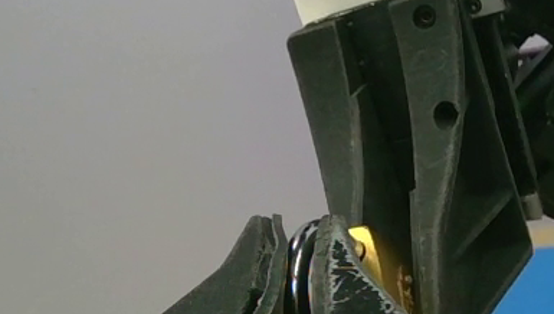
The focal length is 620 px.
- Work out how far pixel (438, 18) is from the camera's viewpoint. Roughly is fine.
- The depth is 185mm.
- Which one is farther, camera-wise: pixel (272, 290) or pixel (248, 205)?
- The more distant is pixel (248, 205).
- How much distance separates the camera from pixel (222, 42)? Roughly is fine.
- I'd estimate 725mm.
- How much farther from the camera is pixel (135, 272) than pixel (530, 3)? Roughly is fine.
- Roughly 373mm farther from the camera.
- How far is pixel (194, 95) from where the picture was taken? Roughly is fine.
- Maybe 689mm.
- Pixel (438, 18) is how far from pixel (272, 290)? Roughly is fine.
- Roughly 119mm in a straight line.
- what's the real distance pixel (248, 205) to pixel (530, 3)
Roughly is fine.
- approx 539mm
